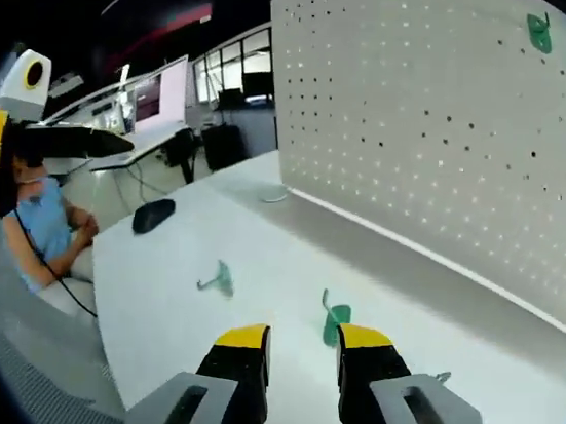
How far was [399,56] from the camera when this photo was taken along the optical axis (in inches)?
6.52

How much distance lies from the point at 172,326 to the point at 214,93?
19.379 feet

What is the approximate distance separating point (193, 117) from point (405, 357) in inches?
198.33

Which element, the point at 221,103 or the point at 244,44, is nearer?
the point at 221,103

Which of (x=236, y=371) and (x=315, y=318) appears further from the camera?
(x=315, y=318)

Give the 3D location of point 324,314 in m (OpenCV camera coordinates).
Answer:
(0.039, 0.102, 0.196)

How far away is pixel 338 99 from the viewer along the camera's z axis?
25.1 centimetres

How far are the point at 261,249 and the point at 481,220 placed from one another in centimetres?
27.9

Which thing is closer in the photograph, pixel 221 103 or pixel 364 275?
pixel 364 275

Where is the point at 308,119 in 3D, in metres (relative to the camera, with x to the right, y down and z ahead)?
(0.036, -0.139, 0.305)

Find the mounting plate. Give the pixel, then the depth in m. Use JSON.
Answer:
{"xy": [452, 135], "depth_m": 0.163}

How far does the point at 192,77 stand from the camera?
4.604 meters

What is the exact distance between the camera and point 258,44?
3739 mm

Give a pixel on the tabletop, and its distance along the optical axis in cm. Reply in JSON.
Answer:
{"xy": [278, 268], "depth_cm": 25.5}

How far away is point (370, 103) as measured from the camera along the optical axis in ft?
0.726

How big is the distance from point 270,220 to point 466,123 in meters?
0.298

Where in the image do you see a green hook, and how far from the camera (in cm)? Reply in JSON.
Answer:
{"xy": [334, 317], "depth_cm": 18.5}

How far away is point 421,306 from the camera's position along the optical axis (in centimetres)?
18.2

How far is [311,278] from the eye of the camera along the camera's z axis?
237 millimetres

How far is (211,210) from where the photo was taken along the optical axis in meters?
0.381
